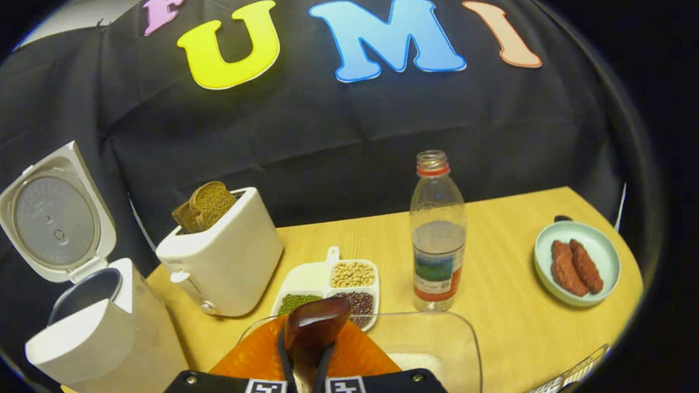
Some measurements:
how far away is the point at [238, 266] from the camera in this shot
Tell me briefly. Approximately 11.6 inches.
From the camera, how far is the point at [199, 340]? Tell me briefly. About 9.9 inches from the camera.
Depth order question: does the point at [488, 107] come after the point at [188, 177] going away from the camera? No.
